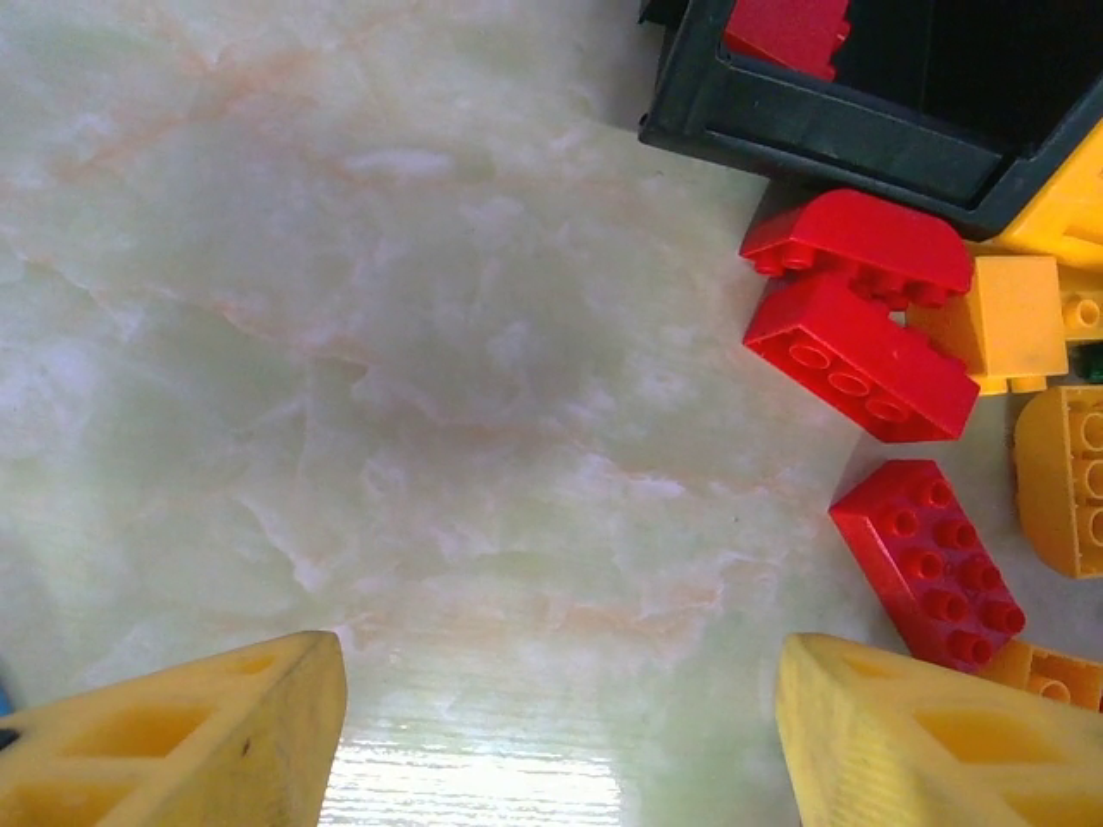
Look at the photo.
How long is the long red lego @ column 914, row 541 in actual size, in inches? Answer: 2.7 in end to end.
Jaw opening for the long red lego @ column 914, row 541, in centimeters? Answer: I'd estimate 3.5 cm.
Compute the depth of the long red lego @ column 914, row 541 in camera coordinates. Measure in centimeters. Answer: Roughly 20.9 cm from the viewpoint.
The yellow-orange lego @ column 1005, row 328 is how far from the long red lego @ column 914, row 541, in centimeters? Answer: Around 7.2 cm.
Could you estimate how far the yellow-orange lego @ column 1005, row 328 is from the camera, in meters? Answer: I'd estimate 0.209 m.
